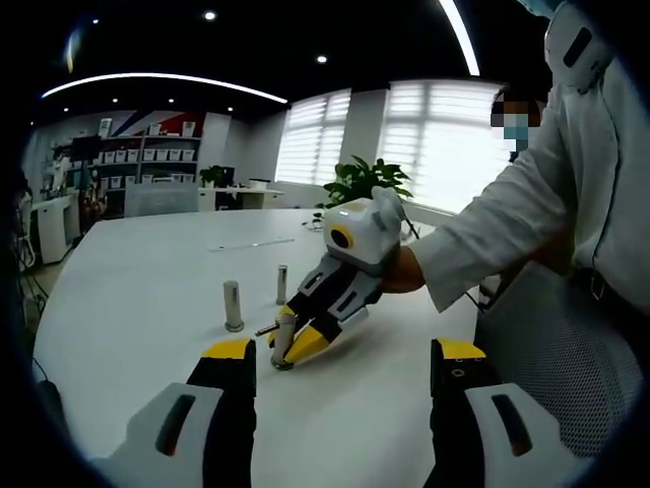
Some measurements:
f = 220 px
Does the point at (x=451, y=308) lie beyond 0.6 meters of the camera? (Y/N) N
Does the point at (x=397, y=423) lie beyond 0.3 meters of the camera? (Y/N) N
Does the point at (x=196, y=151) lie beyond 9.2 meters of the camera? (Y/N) N
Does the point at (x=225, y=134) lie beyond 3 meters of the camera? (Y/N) Y
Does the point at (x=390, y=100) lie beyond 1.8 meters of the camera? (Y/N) Y
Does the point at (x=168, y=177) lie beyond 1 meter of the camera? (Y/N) Y
